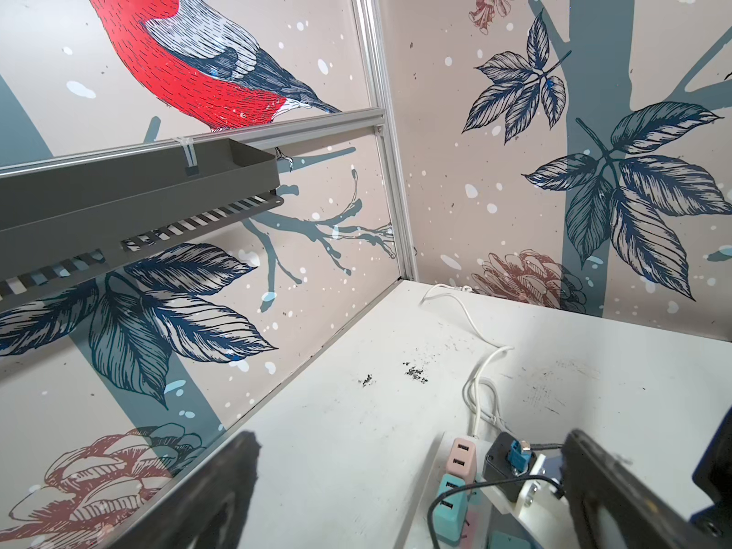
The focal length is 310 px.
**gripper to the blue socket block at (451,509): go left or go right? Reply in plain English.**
Relative to the gripper, the blue socket block at (451,509) is on the right.

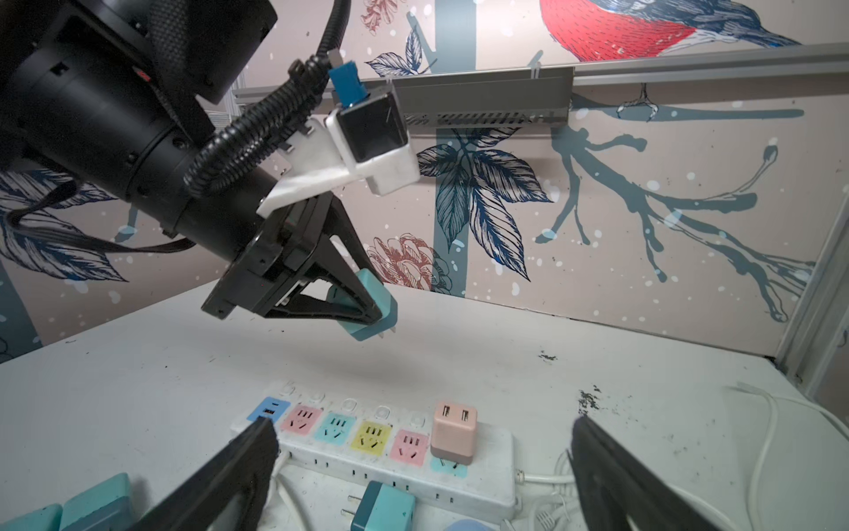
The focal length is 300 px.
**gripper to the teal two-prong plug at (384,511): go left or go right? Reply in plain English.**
Relative to the gripper, the teal two-prong plug at (384,511) is on the left.

